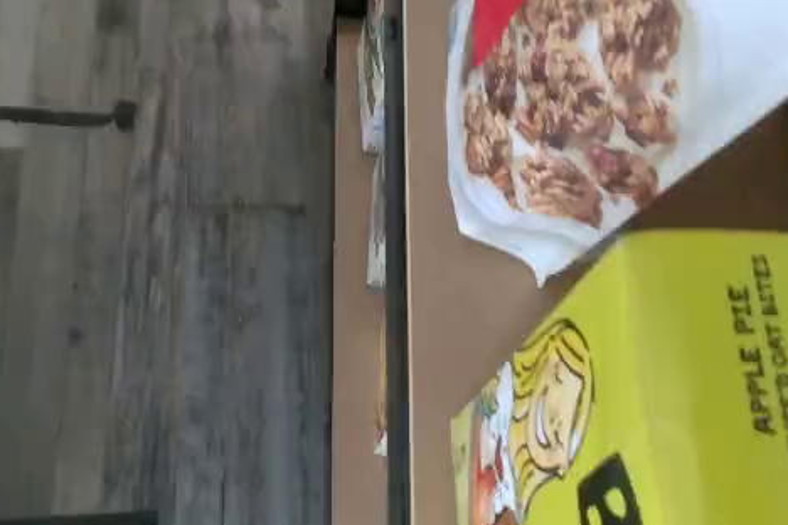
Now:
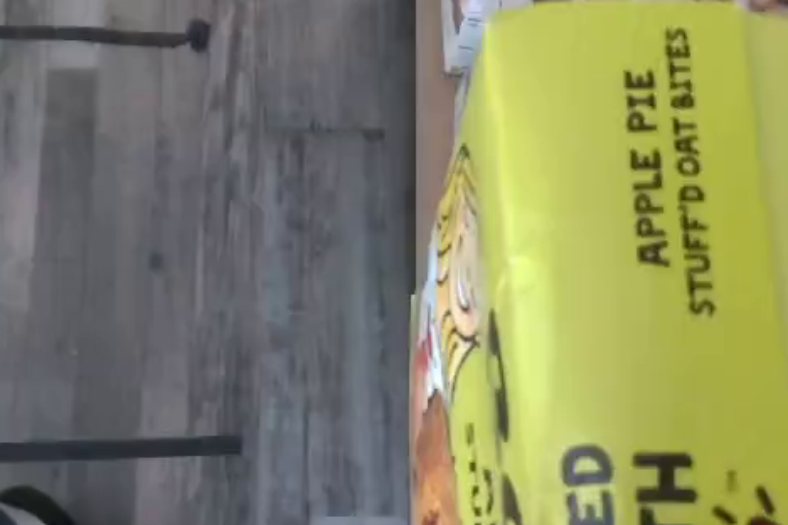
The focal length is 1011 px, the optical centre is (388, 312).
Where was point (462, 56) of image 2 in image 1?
[378, 137]
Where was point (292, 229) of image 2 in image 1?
[213, 304]
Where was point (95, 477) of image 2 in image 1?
out of view
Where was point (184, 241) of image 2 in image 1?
[104, 316]
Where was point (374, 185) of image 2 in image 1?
[296, 261]
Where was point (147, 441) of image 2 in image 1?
[60, 518]
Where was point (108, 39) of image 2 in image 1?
[34, 119]
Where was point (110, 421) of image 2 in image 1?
[23, 498]
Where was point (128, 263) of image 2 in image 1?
[47, 338]
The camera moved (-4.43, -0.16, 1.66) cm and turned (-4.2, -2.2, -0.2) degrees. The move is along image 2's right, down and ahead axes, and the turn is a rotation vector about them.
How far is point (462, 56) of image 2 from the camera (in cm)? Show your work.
Same point in image 1: (378, 137)
Lens distortion: small
With the camera's turn undone = (378, 137) rotated by (4.2, 2.2, 0.2) degrees = (418, 59)
Disparity in x = 418 - 462 = -44 px
Pixels from centre = 418 - 388 = 30 px
Depth = (focal length * move right - pixels from centre * move ahead) / disparity = (1011 * (-4.43) - 30 * 1.66) / (-44) = (-4478.73 - 49.8) / (-44) = -4528.53 / (-44) = 102.9 cm
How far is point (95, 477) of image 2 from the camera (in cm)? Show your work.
Same point in image 1: out of view, so can't triangulate
Estimated depth: about 101.5 cm
